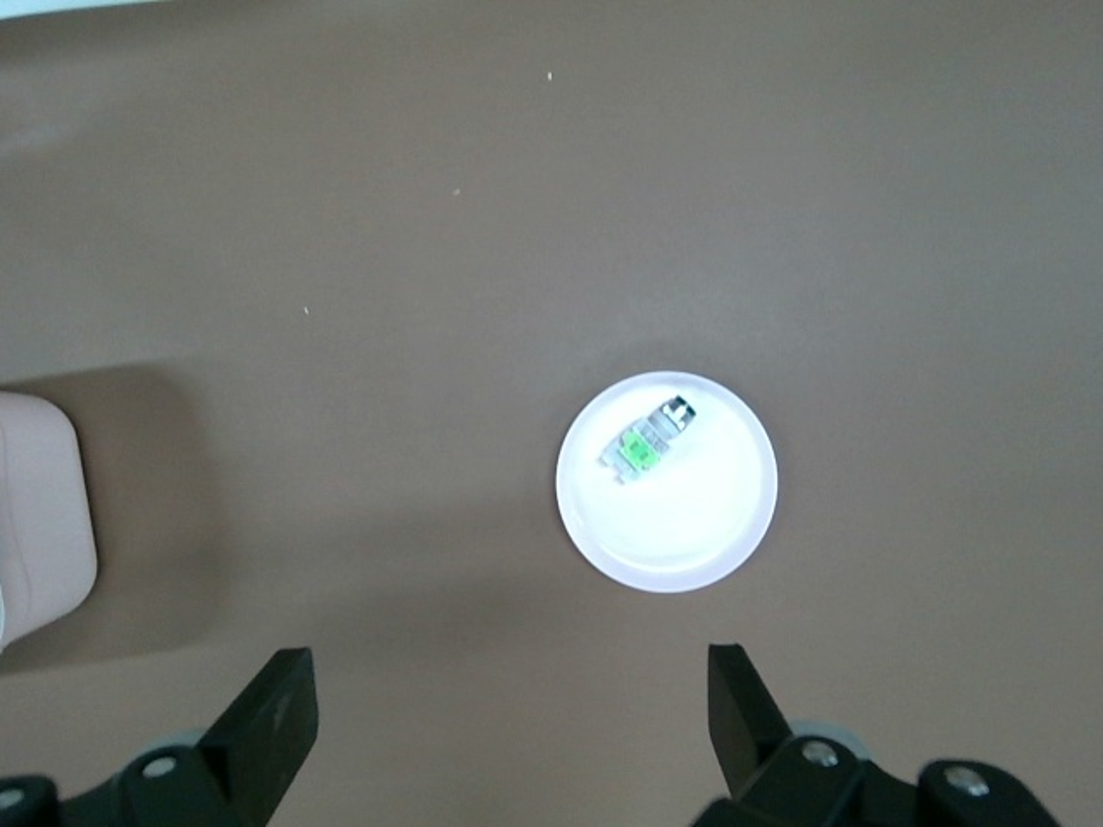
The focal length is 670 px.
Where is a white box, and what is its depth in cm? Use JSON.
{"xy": [47, 547], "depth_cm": 52.2}
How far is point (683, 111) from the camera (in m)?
0.570
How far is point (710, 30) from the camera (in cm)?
56.8
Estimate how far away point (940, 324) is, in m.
0.566
